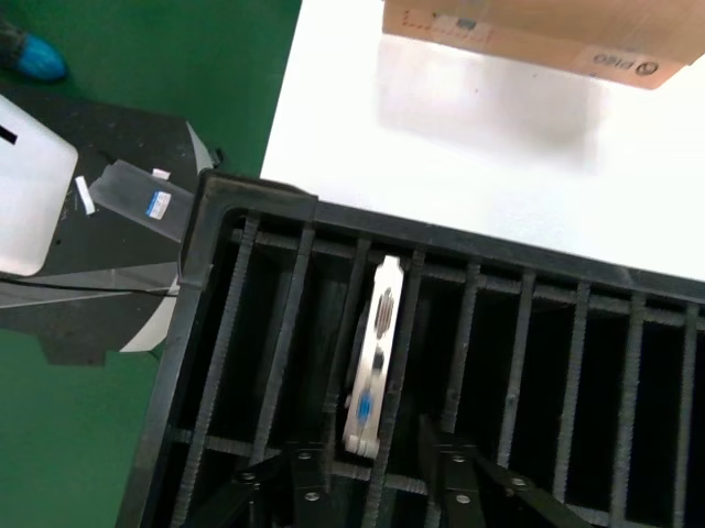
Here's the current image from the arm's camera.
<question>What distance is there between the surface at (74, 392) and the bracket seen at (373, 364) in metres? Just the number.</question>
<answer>1.095</answer>
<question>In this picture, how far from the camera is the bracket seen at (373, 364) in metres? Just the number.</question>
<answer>0.265</answer>
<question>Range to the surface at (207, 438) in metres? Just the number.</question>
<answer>0.278</answer>
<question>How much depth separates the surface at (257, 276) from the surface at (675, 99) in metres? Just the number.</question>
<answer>0.146</answer>
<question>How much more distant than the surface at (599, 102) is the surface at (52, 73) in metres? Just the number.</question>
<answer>0.708</answer>
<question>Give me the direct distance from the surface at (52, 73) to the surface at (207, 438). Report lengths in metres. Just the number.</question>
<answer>1.326</answer>
